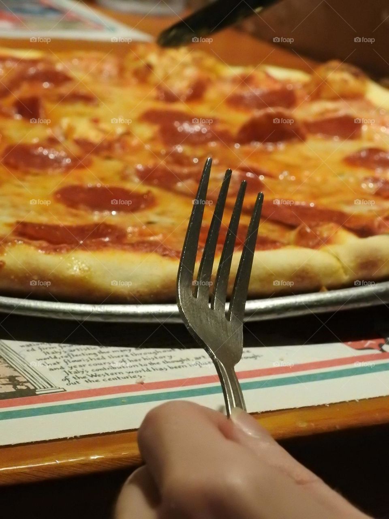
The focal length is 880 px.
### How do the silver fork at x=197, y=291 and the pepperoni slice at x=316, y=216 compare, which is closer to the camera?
The silver fork

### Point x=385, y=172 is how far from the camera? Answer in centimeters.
52.2 cm

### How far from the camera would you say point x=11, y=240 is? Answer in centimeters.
38.9 cm

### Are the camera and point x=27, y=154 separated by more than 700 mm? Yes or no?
No

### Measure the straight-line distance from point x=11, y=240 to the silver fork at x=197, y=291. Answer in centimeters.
11.8 cm

